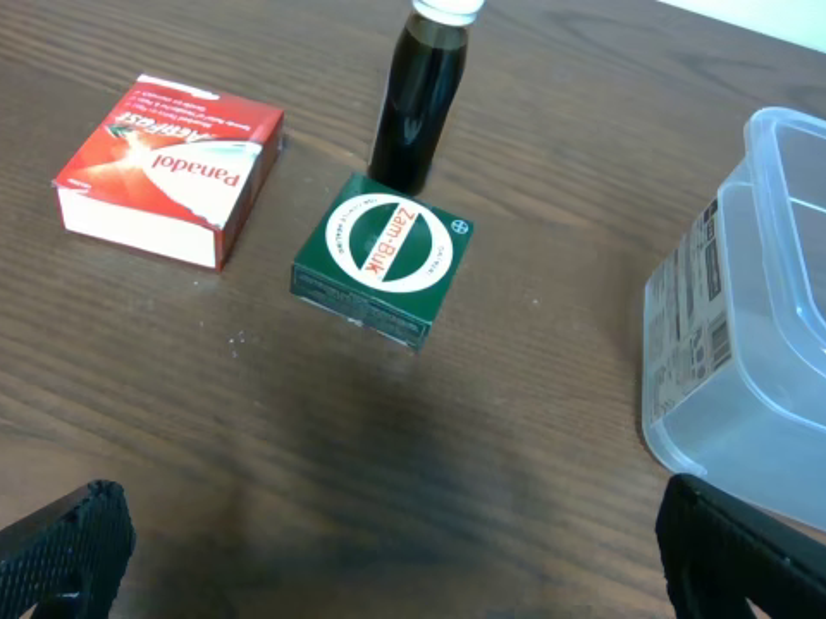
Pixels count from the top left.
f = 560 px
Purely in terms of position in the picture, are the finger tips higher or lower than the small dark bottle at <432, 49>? The finger tips are lower in the picture.
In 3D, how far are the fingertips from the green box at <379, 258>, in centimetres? Close to 15.2 centimeters.
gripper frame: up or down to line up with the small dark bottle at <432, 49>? Shift up.
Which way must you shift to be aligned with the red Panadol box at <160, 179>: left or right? Left.
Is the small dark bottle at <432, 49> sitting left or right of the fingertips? That's right.
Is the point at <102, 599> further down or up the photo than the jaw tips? The point at <102, 599> is further down in the photo.
